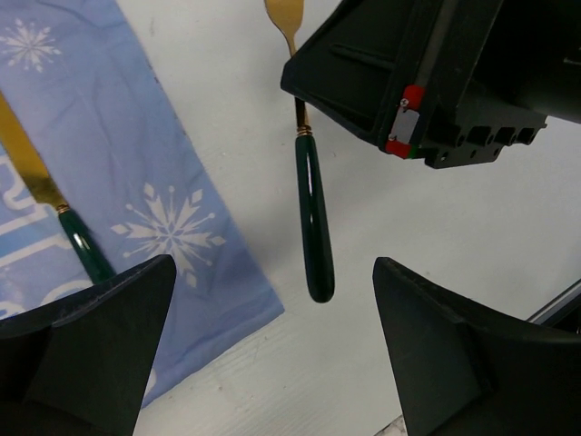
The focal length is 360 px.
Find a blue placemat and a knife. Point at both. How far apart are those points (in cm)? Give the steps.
Blue placemat: pixel (82, 88), depth ≈ 23.4 cm
Knife: pixel (24, 158), depth ≈ 22.4 cm
Gap across the image ≈ 5.8 cm
Depth gap = 23.4 − 22.4 = 1.0 cm
Total distance = √(gap across the image² + depth gap²) = √(5.8² + 1.0²) = 5.9 cm
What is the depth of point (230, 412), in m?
0.260
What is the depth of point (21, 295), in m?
0.224
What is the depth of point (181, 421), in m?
0.251
